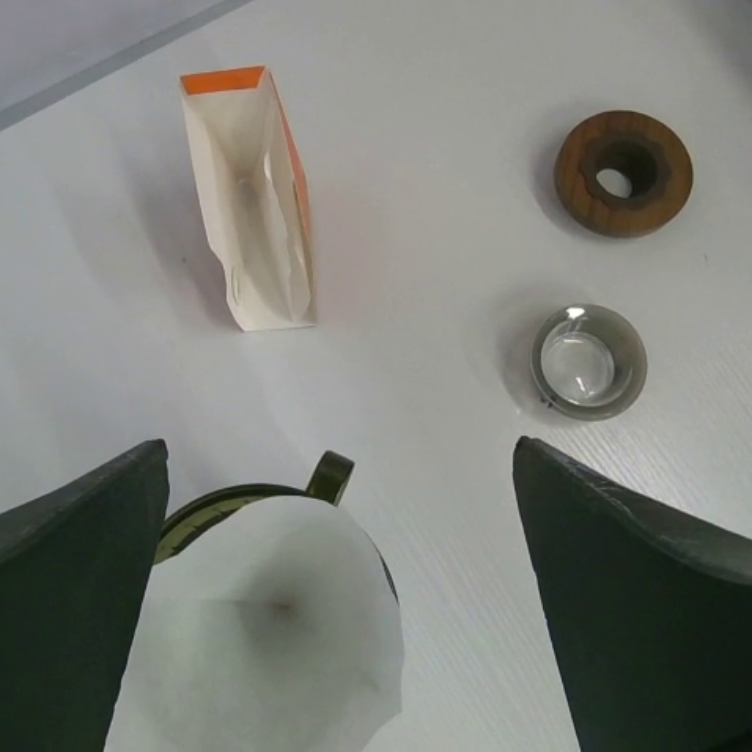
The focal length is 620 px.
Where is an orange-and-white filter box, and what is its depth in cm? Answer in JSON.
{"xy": [244, 161], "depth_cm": 44.5}
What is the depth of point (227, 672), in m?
0.233
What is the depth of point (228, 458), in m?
0.442
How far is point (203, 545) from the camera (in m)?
0.222
